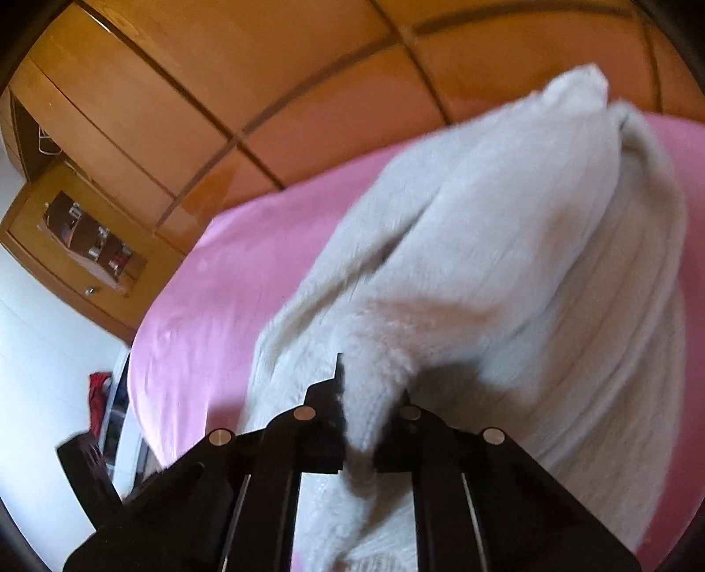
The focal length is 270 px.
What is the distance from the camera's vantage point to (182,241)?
2.985 ft

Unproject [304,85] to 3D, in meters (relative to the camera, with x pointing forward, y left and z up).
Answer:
(0.317, 0.071, 0.320)

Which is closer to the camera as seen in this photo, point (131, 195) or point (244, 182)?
point (244, 182)

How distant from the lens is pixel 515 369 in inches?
4.65

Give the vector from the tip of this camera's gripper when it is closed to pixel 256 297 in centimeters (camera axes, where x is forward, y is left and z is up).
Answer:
(19.8, 12.0, 3.6)

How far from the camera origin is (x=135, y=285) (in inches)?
75.11

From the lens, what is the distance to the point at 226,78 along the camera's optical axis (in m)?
0.308

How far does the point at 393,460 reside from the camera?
0.074 meters

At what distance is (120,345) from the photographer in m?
1.751

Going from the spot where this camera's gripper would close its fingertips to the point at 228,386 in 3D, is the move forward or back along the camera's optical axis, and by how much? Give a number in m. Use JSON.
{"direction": "forward", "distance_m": 0.136}

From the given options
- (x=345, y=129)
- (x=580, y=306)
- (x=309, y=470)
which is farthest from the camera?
(x=345, y=129)

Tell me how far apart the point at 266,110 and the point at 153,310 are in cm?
58.8

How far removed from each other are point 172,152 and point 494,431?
2.458ft

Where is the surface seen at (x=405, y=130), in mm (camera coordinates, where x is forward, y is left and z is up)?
(358, -84, 256)

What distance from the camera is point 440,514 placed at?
4.4 cm

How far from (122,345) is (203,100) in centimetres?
240.9

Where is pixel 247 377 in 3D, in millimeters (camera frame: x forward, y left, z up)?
(254, 105, -83)

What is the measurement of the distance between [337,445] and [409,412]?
2.7 cm

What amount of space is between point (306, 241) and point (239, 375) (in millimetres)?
176

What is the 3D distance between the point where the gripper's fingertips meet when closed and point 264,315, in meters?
0.191

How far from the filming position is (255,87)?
0.325 metres

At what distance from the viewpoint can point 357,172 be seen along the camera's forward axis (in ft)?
1.164

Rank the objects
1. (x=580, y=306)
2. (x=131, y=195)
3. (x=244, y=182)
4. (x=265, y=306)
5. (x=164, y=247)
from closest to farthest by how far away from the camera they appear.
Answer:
(x=580, y=306) < (x=265, y=306) < (x=244, y=182) < (x=131, y=195) < (x=164, y=247)

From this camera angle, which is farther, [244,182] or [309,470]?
[244,182]

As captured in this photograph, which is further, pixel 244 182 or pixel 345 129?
pixel 244 182

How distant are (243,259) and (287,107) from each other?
267 millimetres

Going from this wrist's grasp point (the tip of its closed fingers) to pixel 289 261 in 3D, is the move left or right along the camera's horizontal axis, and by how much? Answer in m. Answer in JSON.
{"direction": "left", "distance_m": 0.076}
